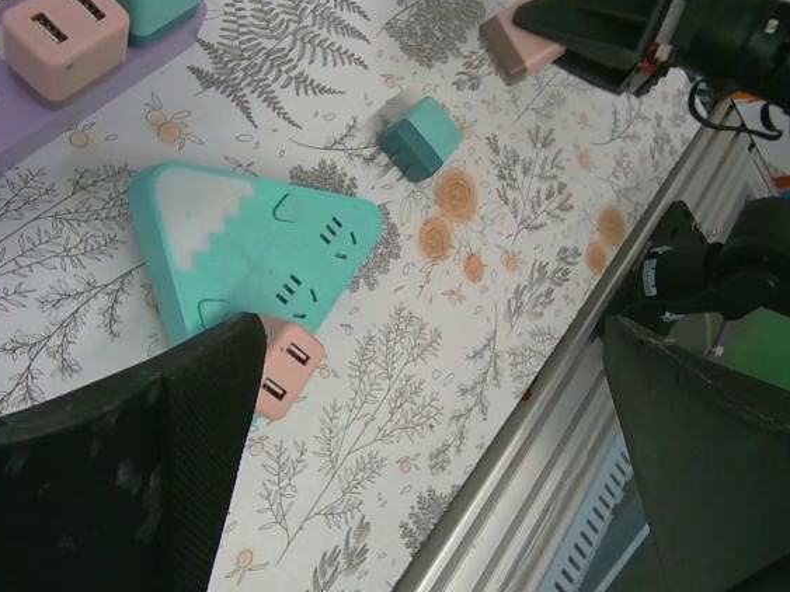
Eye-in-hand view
From the socket at 233,241, the jaws are off to the right as seen in the photo.
Moving the teal plug at 421,142 over to the socket at 233,241 requires a horizontal shift in the frame to the left.
Sliding the teal plug at 421,142 over to the socket at 233,241 would move it in the image in this vertical direction: down.
